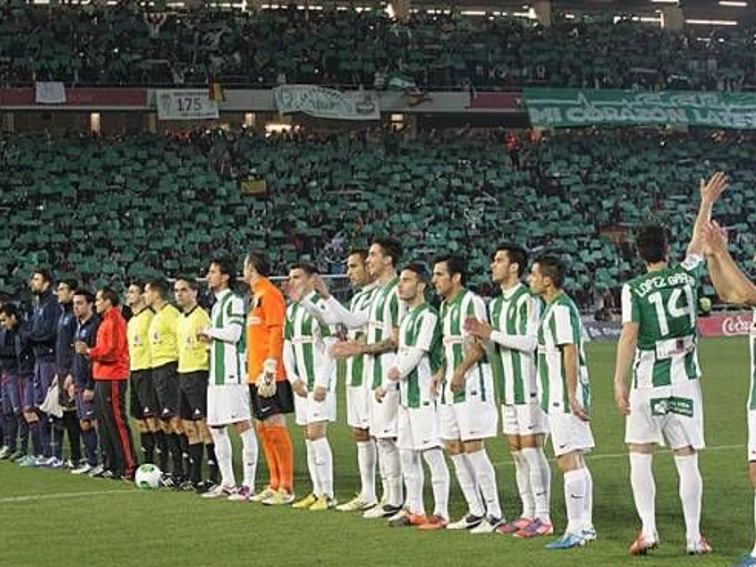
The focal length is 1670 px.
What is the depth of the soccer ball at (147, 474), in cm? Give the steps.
Edges: (134, 476), (163, 476)
Physical size ≈ 31.7 cm
Size in the image = 163 - 134 = 29 px
Distance from the camera = focal length × physical size / size in the image = 1670 × 31.7 / 29 = 1825.5 cm
